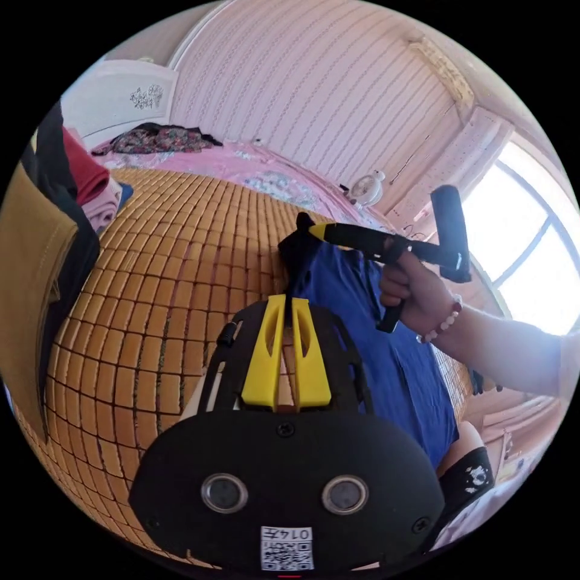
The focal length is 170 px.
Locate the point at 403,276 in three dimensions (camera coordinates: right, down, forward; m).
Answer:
(0.127, -0.023, 0.172)

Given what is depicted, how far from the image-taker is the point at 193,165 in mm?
413

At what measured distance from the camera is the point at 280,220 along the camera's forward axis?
1.346 ft

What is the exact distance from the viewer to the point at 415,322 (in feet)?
0.601

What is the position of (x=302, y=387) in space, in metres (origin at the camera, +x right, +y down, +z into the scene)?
(0.004, 0.037, 0.065)

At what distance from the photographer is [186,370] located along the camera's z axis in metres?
0.143

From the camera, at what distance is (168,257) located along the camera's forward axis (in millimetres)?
204

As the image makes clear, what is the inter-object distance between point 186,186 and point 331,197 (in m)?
0.736

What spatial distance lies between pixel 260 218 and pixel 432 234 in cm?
186.6

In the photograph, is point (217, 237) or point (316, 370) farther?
point (217, 237)

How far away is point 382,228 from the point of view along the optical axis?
1.037 m

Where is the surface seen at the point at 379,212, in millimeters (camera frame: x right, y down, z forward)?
(830, -805, 1405)

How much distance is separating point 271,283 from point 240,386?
0.704ft

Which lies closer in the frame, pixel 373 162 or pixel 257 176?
pixel 257 176

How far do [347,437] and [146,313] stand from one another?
0.215 m

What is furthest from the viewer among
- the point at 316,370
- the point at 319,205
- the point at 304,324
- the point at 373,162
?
the point at 373,162

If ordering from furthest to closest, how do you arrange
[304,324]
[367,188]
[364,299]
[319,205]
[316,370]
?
[367,188], [319,205], [364,299], [304,324], [316,370]

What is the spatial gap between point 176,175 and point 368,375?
0.656 meters

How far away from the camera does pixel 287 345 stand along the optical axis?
0.222 m

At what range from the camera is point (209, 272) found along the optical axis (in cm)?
22.1

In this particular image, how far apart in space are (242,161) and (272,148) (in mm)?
809

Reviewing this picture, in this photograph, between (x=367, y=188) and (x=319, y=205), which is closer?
(x=319, y=205)

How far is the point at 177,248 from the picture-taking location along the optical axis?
0.711 ft
